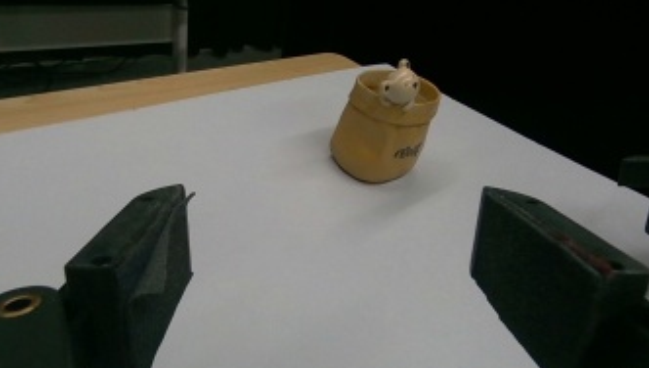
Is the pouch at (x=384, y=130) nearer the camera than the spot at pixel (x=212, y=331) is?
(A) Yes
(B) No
(B)
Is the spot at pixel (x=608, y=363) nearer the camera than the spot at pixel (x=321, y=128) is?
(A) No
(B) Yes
(B)
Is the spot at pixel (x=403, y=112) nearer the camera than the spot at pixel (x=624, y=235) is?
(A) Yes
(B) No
(A)
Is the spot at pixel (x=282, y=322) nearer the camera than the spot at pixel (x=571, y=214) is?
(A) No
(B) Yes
(B)
